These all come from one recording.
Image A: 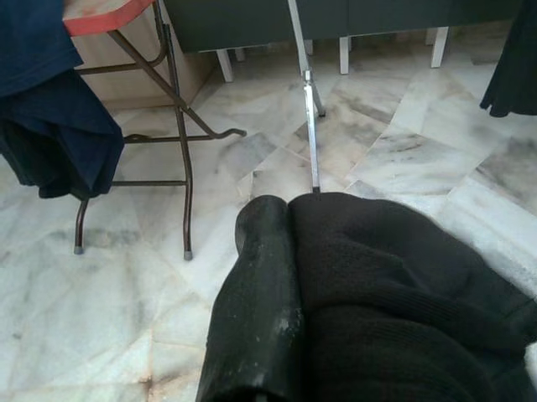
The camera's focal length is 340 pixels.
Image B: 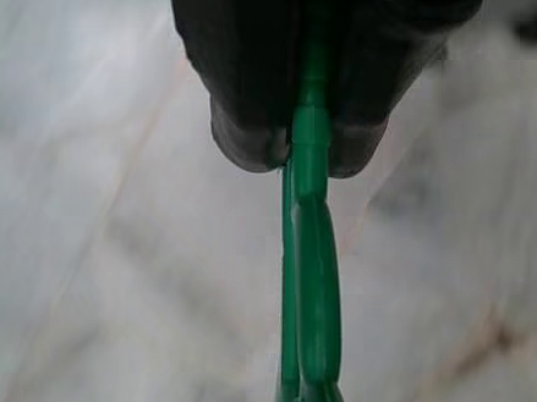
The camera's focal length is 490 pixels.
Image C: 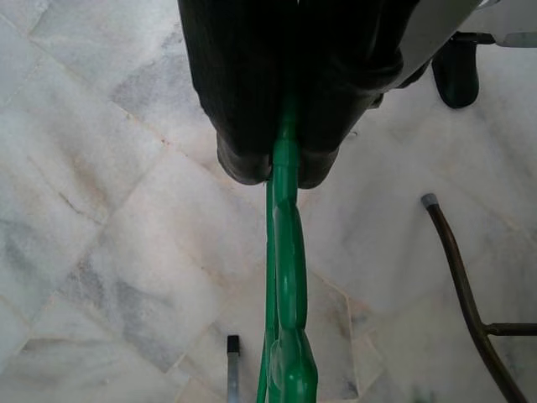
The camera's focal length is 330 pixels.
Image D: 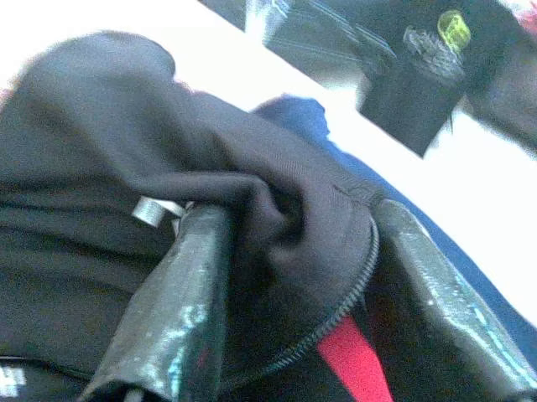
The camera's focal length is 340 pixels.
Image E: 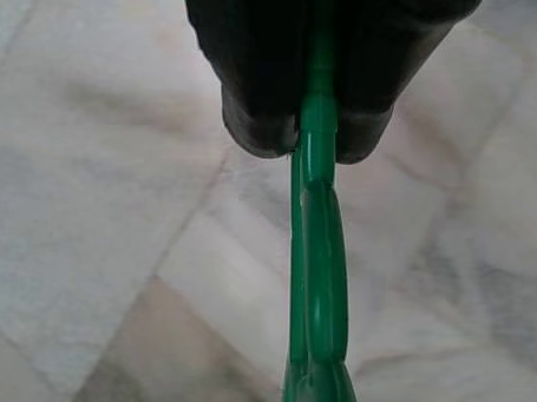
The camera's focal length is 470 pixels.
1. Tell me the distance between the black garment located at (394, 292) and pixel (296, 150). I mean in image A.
~46.6 in
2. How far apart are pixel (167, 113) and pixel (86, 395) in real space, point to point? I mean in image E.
~15.5 in
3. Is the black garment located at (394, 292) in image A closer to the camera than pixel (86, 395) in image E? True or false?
true
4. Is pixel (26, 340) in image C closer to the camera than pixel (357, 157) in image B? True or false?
false
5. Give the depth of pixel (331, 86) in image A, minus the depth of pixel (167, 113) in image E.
35.0 in
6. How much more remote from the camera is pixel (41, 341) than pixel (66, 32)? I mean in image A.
~17.7 in
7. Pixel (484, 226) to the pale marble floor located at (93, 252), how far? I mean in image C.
~28.1 in
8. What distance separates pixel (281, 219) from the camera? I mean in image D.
~3.0 in
